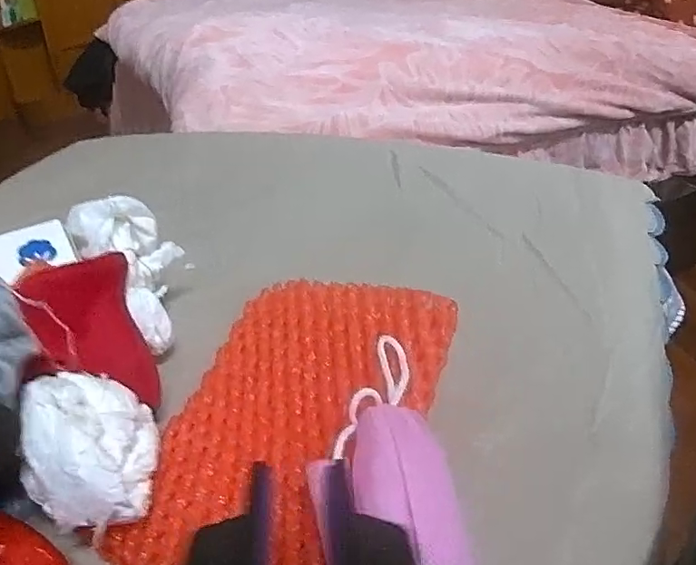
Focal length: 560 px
[request] The surface at 482,112 is how far from the surface at 138,510?
Options: 3.422 m | 1.982 m | 1.147 m | 0.664 m
[reply] 0.664 m
[request] Give the depth of the surface at 366,560 relative to the camera.
Options: 0.330 m | 0.085 m | 0.043 m | 0.168 m
[reply] 0.085 m
[request] What's the camera's distance to the surface at 423,60?
Options: 2.208 m | 0.708 m | 3.899 m | 1.250 m
[reply] 0.708 m
